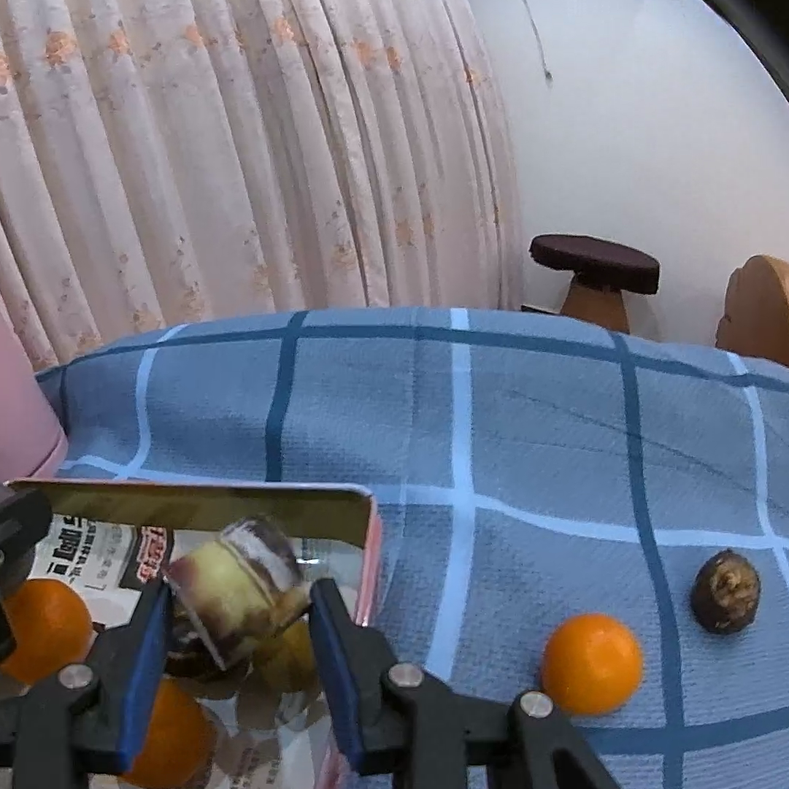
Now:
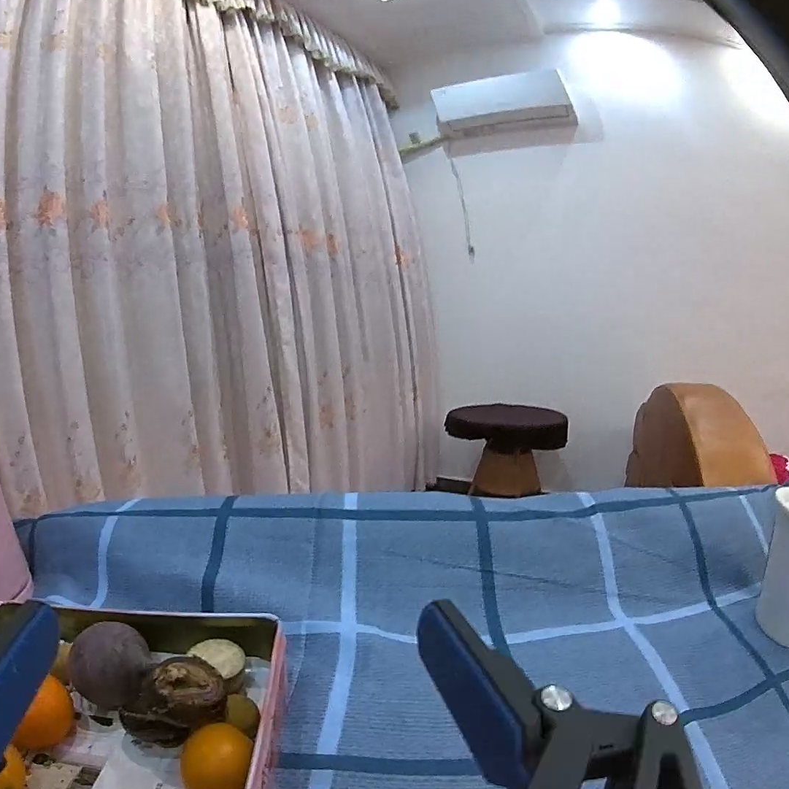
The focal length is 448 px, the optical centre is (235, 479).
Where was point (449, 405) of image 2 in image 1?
[534, 231]
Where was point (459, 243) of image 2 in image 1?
[533, 68]
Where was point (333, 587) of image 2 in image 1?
[441, 437]
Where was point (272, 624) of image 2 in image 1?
[362, 501]
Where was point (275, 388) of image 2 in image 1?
[345, 203]
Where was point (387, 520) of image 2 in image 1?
[508, 348]
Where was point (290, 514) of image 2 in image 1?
[379, 334]
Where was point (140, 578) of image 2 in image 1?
[186, 427]
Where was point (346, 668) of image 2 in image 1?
[461, 566]
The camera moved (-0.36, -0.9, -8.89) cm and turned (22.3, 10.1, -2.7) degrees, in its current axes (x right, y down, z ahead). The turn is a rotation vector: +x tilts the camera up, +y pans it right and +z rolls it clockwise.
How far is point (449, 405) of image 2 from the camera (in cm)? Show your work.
Same point in image 1: (534, 231)
Lens distortion: too large to triangulate
Estimated depth: about 236.7 cm
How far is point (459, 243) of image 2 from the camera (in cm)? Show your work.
Same point in image 1: (533, 68)
Lens distortion: too large to triangulate
Estimated depth: about 201.4 cm
